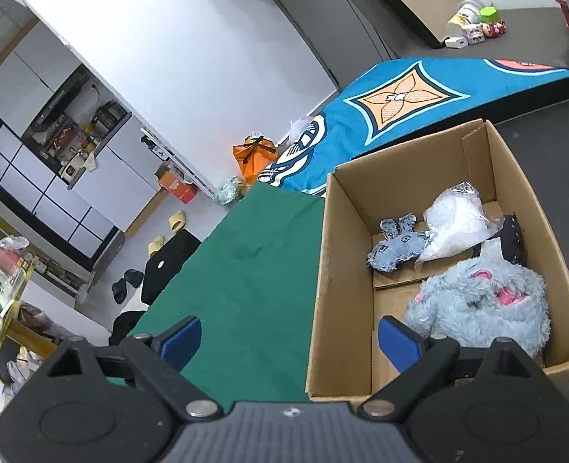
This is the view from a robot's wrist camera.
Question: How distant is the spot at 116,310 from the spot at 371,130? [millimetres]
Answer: 2002 mm.

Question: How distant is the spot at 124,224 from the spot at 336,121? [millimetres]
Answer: 2419 mm.

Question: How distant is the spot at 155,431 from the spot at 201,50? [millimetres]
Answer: 1509 mm.

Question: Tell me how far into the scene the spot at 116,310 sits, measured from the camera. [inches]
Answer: 71.3 in.

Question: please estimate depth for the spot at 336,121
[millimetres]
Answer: 526 mm.

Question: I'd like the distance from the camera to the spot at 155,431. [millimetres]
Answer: 46 mm.

